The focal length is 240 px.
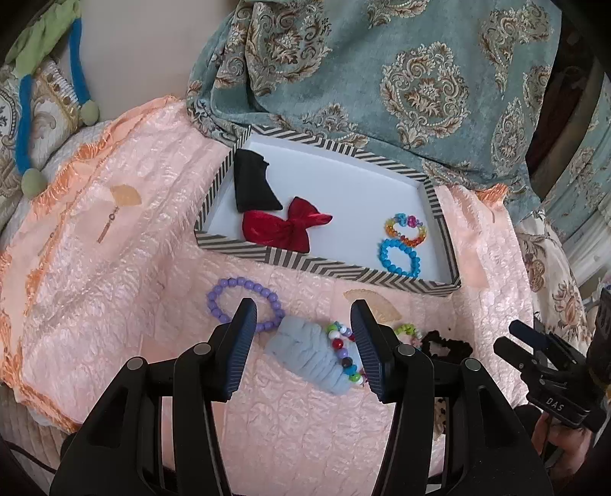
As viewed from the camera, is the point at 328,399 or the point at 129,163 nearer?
the point at 328,399

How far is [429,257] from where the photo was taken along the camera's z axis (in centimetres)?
31.3

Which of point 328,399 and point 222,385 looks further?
point 328,399

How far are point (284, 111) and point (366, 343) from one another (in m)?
0.441

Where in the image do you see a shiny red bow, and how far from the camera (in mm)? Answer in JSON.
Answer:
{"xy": [284, 226], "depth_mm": 262}

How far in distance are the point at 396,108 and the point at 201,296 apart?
1.528 ft

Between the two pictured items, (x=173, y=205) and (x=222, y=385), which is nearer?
(x=222, y=385)

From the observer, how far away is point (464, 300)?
0.268m

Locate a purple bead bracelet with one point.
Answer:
(229, 295)

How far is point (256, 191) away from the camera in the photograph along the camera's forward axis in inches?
10.61

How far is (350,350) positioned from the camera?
185mm

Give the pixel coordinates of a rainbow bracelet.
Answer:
(404, 228)

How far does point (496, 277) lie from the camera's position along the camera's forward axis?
0.331m

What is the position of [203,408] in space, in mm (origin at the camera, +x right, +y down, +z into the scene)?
(-27, 44, 50)

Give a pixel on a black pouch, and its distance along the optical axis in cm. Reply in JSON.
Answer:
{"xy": [249, 184], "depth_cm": 26.9}

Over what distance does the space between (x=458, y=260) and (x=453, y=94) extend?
35.8cm

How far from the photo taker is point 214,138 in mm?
363

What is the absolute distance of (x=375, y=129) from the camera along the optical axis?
16.00 inches

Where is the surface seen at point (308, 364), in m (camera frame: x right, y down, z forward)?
(0.005, 0.095, 0.179)

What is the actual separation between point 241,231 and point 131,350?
181 mm

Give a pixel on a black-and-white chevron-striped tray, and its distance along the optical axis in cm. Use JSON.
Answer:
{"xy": [317, 265], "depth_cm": 24.4}

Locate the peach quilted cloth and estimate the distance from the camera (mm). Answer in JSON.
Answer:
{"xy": [114, 282], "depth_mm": 171}

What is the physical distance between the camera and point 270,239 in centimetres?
24.7
